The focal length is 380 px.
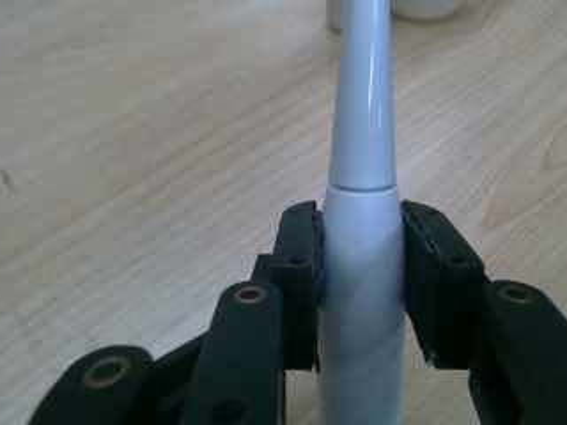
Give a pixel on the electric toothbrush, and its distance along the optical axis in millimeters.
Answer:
(362,266), 90 millimeters

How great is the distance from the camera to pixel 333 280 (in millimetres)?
93

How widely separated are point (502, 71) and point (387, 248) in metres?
0.205

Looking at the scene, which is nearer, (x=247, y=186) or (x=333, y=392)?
(x=333, y=392)

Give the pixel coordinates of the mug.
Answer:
[426,6]

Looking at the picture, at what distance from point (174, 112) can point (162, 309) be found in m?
0.108

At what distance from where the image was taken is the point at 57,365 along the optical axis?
0.175 m

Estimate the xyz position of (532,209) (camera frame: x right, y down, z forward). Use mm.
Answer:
(135, -1, 197)

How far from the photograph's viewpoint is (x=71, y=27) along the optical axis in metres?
0.244

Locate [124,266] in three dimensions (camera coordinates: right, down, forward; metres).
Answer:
(-0.075, 0.026, 0.190)

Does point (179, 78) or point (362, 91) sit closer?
point (362, 91)

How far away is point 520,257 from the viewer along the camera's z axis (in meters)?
0.187

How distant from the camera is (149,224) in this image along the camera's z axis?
19.7cm

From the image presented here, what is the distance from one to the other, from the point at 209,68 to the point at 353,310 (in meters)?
0.187

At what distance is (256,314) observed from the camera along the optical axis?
67 millimetres

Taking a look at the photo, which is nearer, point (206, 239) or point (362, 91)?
point (362, 91)

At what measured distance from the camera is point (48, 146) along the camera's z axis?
8.43 inches

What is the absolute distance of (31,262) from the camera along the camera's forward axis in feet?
0.628

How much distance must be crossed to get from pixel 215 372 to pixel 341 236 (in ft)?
0.151
